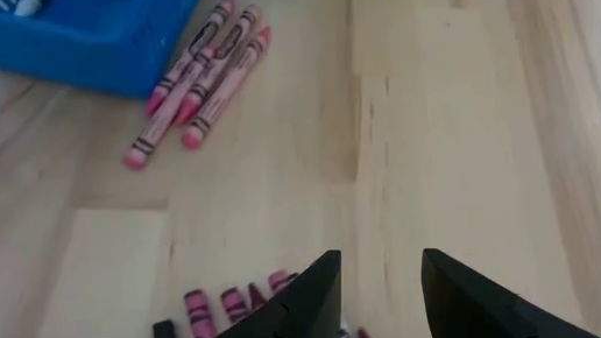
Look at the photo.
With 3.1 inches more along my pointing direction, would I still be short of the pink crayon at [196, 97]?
Yes
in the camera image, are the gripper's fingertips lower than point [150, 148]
Yes
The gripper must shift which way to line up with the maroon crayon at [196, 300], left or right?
Left
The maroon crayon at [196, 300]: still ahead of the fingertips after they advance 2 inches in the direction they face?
No
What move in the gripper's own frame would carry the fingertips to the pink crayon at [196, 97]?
Left: 3.7 inches, up: 1.4 inches, forward: 4.3 inches
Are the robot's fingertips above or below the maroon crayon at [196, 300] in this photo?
Above
